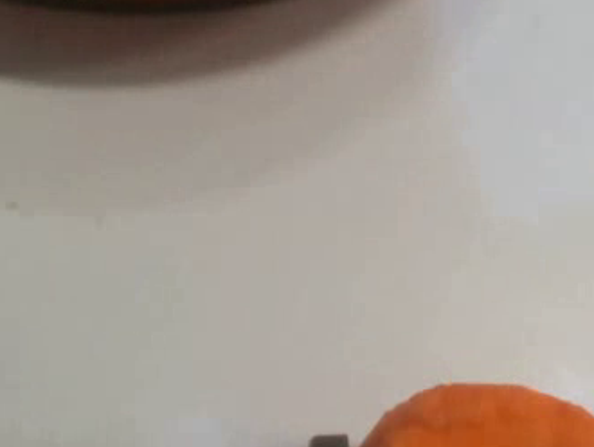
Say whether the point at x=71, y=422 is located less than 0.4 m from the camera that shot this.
Yes
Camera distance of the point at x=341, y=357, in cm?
That's 25.4 cm.
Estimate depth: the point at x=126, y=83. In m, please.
About 0.269 m from the camera.
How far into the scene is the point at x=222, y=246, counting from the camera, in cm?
26.0 cm.
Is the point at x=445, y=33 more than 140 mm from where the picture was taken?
Yes
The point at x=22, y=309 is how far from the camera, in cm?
Looks like 25.1 cm.
